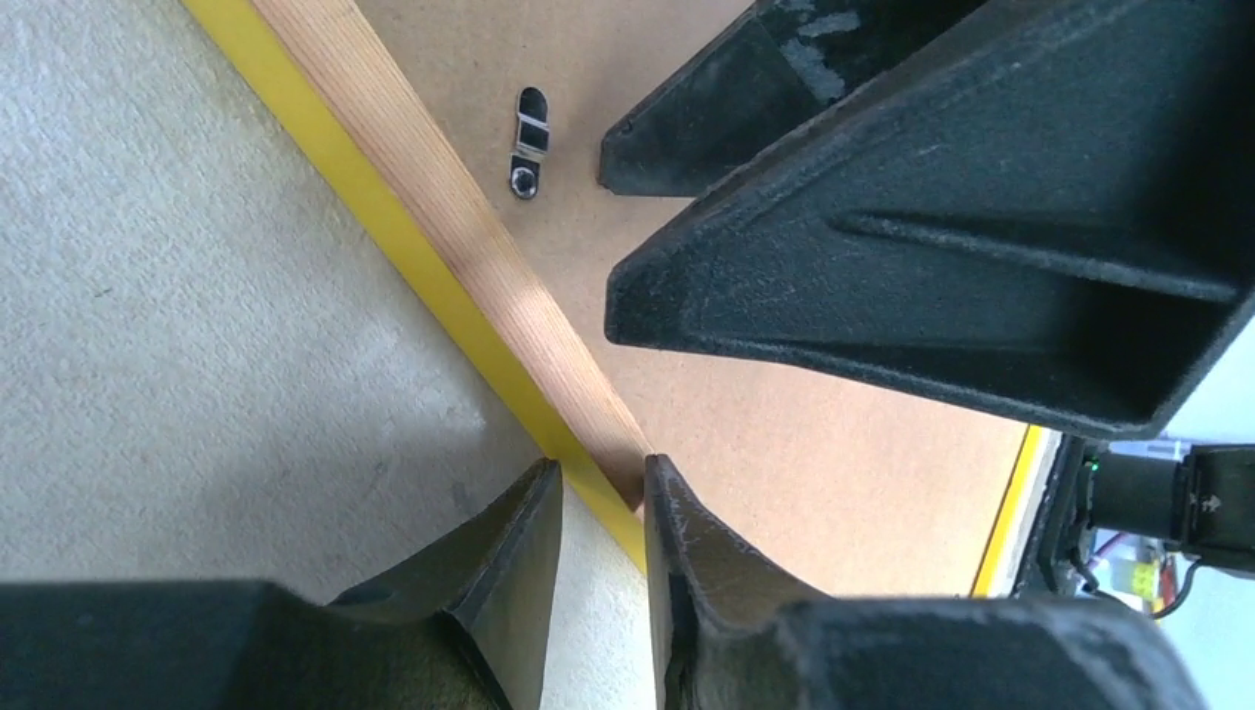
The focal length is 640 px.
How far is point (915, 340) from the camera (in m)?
0.095
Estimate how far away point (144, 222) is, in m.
0.097
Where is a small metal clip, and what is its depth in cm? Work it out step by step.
Position in the image: (533, 104)
Edges: (523, 199), (538, 89)
Span in the image = sqrt((538 - 523)^2 + (199 - 89)^2) = 111 px
True span: about 2.4 cm
Distance from the camera = focal length * true span / span in the image = 640 * 2.4 / 111 = 13.8 cm
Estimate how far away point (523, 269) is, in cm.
12.5
